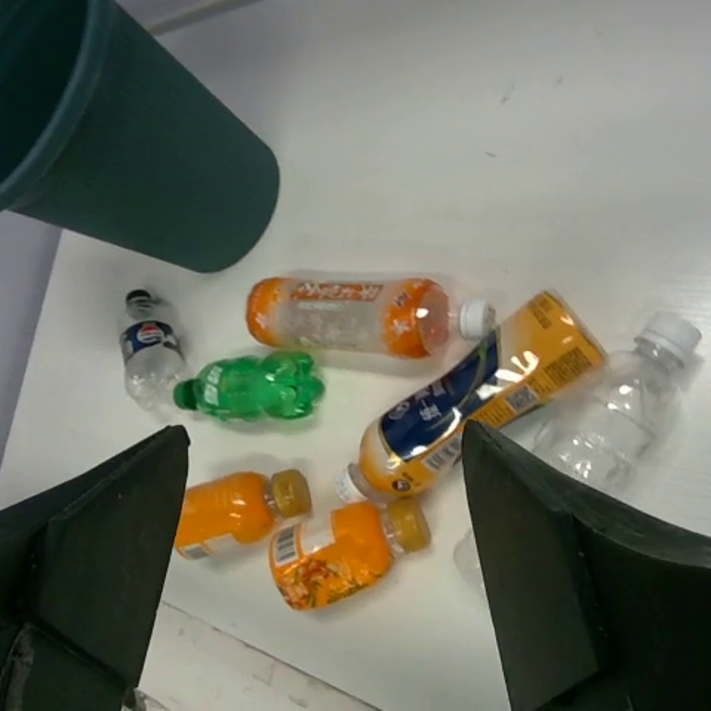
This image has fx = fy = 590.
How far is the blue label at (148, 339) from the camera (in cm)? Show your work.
Actual span: about 5.4 cm
Edges: (122, 343), (175, 336)
Span in pixels = sqrt((175 - 122)^2 + (343 - 336)^2) = 53 px
Distance = focal length * actual span / span in pixels = 590 * 5.4 / 53 = 60.1 cm
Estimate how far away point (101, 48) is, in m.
0.403
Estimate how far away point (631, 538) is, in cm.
7.6
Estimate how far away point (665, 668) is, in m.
0.060
